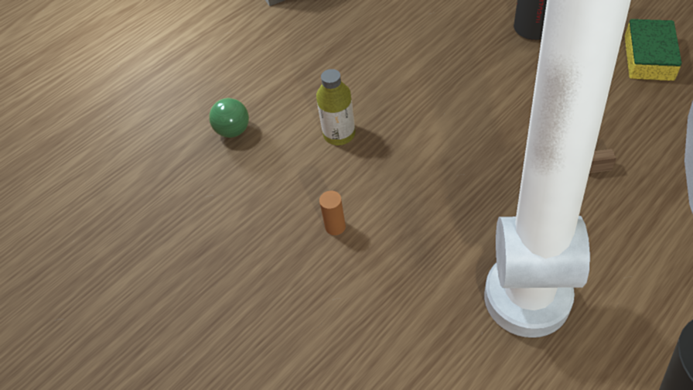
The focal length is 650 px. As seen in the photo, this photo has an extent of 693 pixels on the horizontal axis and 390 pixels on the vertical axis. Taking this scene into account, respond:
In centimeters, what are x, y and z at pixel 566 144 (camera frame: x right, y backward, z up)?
(21.2, -62.6, 4.9)

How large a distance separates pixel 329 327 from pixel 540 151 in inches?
15.60

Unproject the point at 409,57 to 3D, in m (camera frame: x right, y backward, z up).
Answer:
(0.116, -1.200, 0.253)

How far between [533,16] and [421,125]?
289 millimetres

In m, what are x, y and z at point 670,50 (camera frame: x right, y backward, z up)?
(0.546, -1.094, 0.243)

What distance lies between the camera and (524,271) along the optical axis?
2.471 ft

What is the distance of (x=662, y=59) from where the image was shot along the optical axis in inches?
42.63

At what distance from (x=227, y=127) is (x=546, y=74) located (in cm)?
61.4

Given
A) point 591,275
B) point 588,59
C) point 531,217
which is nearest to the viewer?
point 588,59

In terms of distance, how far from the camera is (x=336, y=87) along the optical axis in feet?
3.282

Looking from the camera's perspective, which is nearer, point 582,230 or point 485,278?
point 582,230

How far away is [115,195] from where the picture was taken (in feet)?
3.502

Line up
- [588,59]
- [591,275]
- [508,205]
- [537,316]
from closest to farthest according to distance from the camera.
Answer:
1. [588,59]
2. [537,316]
3. [591,275]
4. [508,205]

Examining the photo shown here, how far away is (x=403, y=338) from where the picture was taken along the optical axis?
87.3 centimetres

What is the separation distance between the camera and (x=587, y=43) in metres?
0.548

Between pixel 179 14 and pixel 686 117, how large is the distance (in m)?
0.973

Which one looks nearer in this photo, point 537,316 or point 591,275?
point 537,316

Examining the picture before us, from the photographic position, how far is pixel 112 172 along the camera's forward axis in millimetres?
1097

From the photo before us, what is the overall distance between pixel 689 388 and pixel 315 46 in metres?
1.033

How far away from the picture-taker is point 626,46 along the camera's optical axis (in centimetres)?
115.5

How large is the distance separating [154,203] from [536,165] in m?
0.636

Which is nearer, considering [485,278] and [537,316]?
[537,316]

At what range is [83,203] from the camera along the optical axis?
3.488 ft
